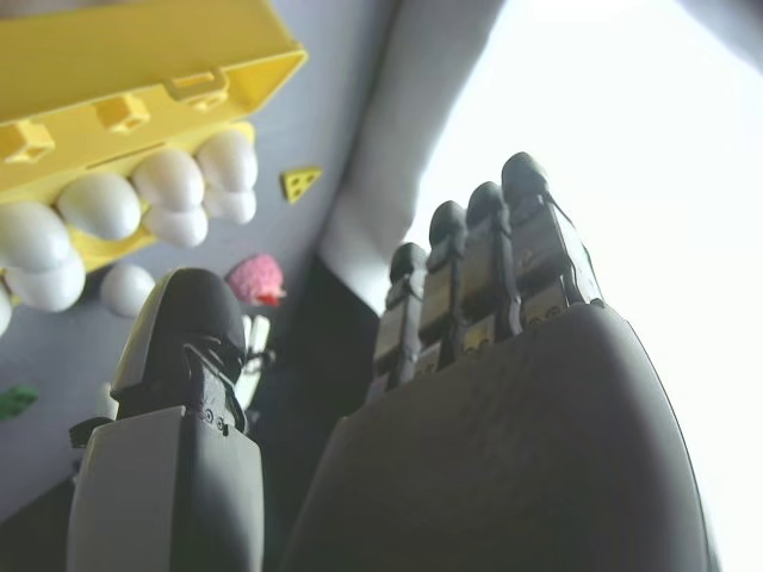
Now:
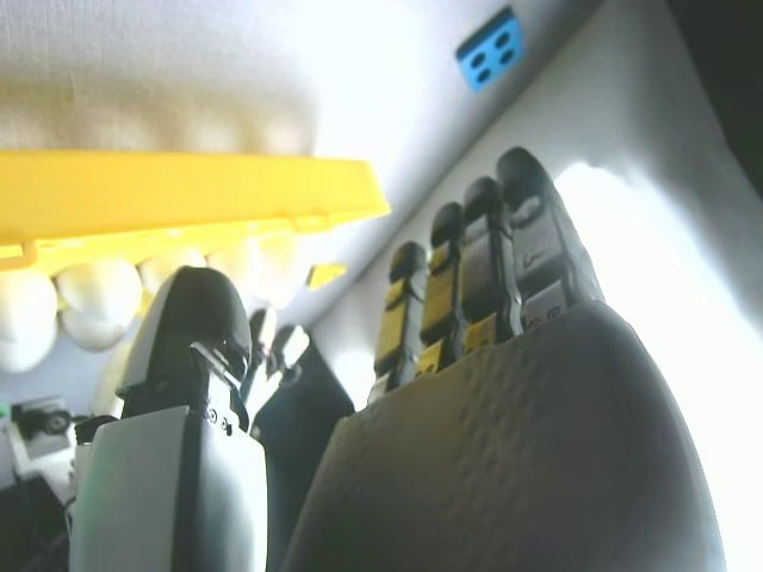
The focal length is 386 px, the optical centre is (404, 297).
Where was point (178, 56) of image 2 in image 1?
out of view
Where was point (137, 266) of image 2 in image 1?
[53, 204]
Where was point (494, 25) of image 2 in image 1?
out of view
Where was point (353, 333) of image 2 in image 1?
[355, 243]
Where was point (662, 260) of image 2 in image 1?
[674, 31]
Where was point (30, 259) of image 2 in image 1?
out of view
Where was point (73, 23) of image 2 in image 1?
out of view
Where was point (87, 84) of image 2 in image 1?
out of view
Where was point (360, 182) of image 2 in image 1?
[255, 22]
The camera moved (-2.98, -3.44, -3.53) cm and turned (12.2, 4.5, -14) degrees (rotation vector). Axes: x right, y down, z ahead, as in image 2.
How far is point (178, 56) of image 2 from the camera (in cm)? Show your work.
In image 1: out of view, so can't triangulate
Estimated depth ≈ 16.9 cm
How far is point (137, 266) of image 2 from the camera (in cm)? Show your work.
In image 1: (53, 204)
Lens distortion: small
With the camera's turn undone = (53, 204) rotated by (-12.2, -4.5, 14) degrees = (39, 197)
Disparity in x = 39 − 137 = -98 px
Pixels from centre = 39 − 404 = -365 px
Depth = (focal length × move right − pixels from centre × move ahead) ÷ disparity = (386 × (-2.98) − (-365) × (-3.53)) ÷ (-98) = (-1150.28 − 1288.45) ÷ (-98) = -2438.73 ÷ (-98) = 24.9 cm
